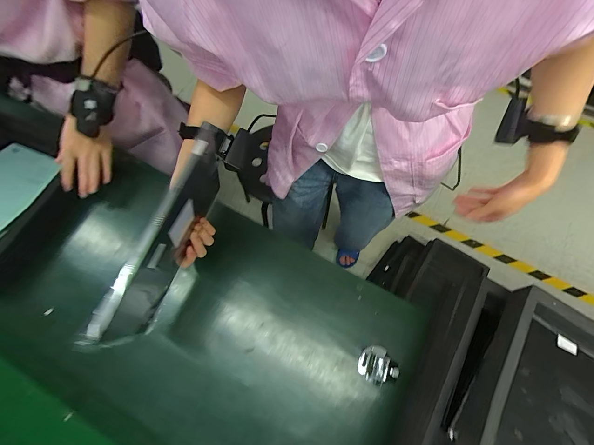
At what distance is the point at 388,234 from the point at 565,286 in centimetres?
79.9

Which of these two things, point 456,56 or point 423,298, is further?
point 423,298

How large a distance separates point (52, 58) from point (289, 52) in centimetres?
48.5

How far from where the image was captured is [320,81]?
25.6 centimetres

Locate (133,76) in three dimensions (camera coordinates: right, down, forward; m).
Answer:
(-0.325, -0.291, 0.537)

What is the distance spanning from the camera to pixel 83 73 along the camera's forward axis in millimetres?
454

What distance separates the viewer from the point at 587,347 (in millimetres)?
310

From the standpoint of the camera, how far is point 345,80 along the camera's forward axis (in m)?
0.25

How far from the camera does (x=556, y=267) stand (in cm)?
123.8

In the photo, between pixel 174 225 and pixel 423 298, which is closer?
pixel 174 225

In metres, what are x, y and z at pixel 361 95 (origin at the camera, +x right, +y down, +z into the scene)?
(0.064, -0.128, 0.271)

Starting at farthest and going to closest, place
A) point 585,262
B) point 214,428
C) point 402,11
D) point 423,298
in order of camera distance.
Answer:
point 585,262, point 423,298, point 214,428, point 402,11

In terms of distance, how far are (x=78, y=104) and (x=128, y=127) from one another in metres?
0.11

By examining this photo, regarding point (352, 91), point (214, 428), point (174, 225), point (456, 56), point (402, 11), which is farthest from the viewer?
point (214, 428)

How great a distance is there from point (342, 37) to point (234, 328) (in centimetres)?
42.7

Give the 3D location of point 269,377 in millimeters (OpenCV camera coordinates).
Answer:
(-44, 245, 426)

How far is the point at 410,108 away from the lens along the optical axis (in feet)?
0.89

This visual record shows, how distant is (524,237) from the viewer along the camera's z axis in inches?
50.66

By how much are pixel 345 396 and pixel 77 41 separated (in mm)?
736

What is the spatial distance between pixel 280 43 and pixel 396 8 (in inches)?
4.02

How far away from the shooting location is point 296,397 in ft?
1.36

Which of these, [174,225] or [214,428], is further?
[214,428]

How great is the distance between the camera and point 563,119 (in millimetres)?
362
